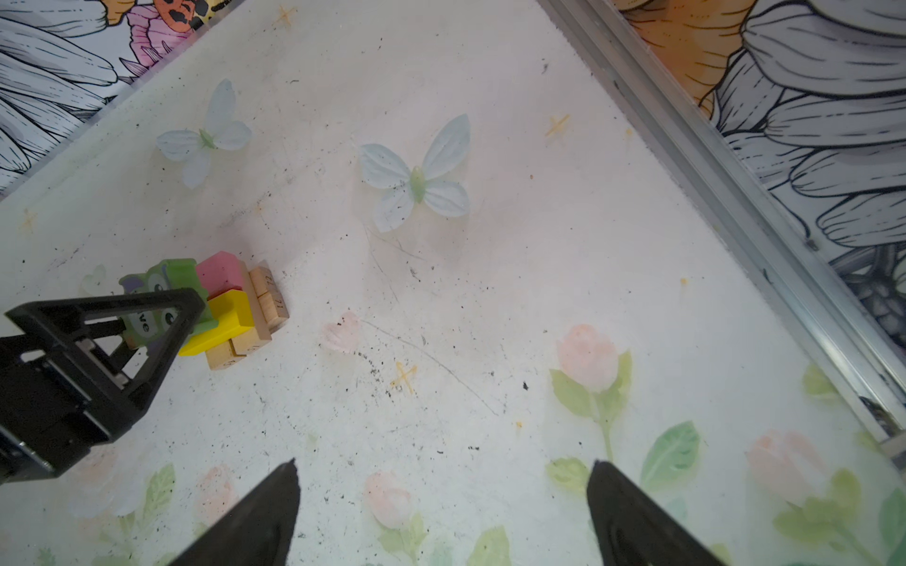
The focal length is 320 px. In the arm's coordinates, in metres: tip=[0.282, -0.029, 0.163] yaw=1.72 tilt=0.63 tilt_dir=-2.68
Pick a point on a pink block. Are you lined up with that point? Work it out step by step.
Pink block: at (222, 270)
Going straight down, the gripper lands at: (485, 396)
Gap right in the picture ≈ -0.203 m
Gap up in the picture ≈ 0.094 m
Picture right, in the arm's axes = (cos(yaw), sin(yaw)) = (cos(1.72), sin(1.72)) = (-0.149, 0.989)
Picture up, in the arm's axes = (-sin(yaw), cos(yaw)) = (-0.989, -0.149)
Move = gap right * picture right + gap up * picture up = -0.203 * (-0.149, 0.989) + 0.094 * (-0.989, -0.149) = (-0.063, -0.215) m
Goal = tip + move = (0.282, -0.029) + (-0.063, -0.215) = (0.219, -0.244) m
Distance to move = sqrt((-0.063)^2 + (-0.215)^2) = 0.224 m
Lined up (within 0.02 m)? 0.224 >= 0.02, so no
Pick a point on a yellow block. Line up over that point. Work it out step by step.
Yellow block: at (230, 309)
Going straight down, the gripper lands at: (485, 396)
Gap right in the picture ≈ -0.193 m
Gap up in the picture ≈ 0.064 m
Picture right, in the arm's axes = (cos(yaw), sin(yaw)) = (cos(1.72), sin(1.72)) = (-0.149, 0.989)
Picture up, in the arm's axes = (-sin(yaw), cos(yaw)) = (-0.989, -0.149)
Move = gap right * picture right + gap up * picture up = -0.193 * (-0.149, 0.989) + 0.064 * (-0.989, -0.149) = (-0.035, -0.200) m
Goal = tip + move = (0.282, -0.029) + (-0.035, -0.200) = (0.247, -0.229) m
Distance to move = sqrt((-0.035)^2 + (-0.200)^2) = 0.203 m
Lined up to begin with (within 0.02 m)? 0.203 >= 0.02, so no
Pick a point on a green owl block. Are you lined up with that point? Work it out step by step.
Green owl block: at (174, 274)
Going straight down, the gripper lands at: (485, 396)
Gap right in the picture ≈ -0.197 m
Gap up in the picture ≈ 0.082 m
Picture right, in the arm's axes = (cos(yaw), sin(yaw)) = (cos(1.72), sin(1.72)) = (-0.149, 0.989)
Picture up, in the arm's axes = (-sin(yaw), cos(yaw)) = (-0.989, -0.149)
Move = gap right * picture right + gap up * picture up = -0.197 * (-0.149, 0.989) + 0.082 * (-0.989, -0.149) = (-0.052, -0.207) m
Goal = tip + move = (0.282, -0.029) + (-0.052, -0.207) = (0.230, -0.236) m
Distance to move = sqrt((-0.052)^2 + (-0.207)^2) = 0.213 m
Lined up (within 0.02 m)? 0.213 >= 0.02, so no
